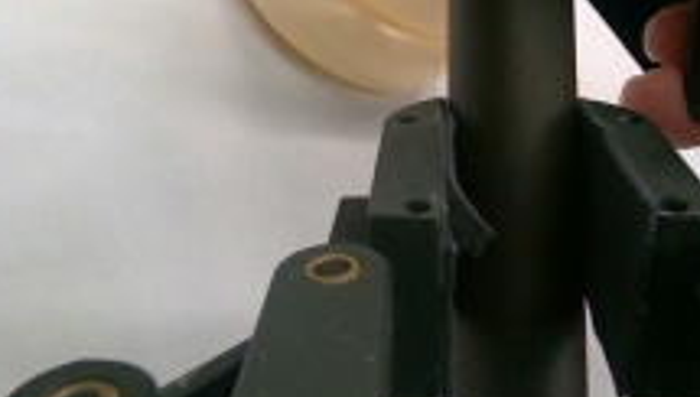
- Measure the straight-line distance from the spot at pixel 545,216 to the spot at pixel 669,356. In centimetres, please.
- about 2.2 cm
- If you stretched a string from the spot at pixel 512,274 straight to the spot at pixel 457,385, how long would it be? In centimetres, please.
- about 1.6 cm
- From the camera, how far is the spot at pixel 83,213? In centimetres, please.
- about 17.2 cm
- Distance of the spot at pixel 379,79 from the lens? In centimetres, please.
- about 26.3 cm
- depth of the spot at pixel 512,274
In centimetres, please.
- about 8.7 cm
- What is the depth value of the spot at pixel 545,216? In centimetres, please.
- about 8.7 cm
